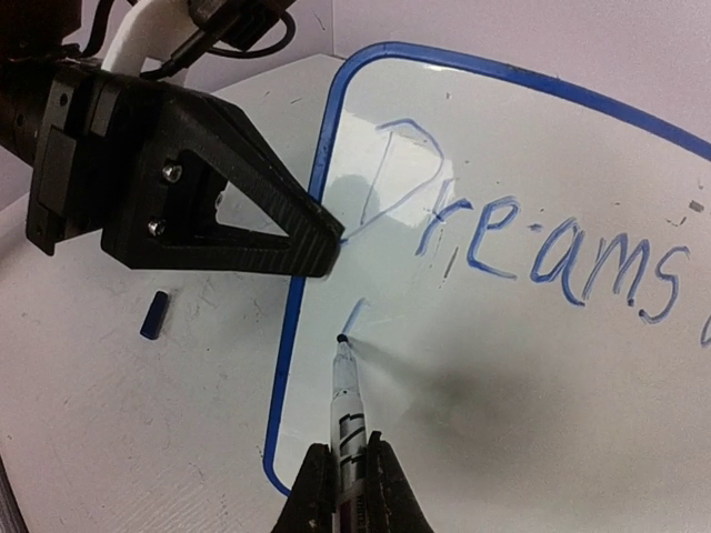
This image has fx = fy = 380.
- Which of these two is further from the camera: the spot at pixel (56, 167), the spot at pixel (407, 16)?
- The spot at pixel (407, 16).
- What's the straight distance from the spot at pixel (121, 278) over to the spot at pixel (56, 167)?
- 24.6 cm.
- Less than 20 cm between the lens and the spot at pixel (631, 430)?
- Yes.
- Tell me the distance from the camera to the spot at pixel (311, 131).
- 47.5 cm.
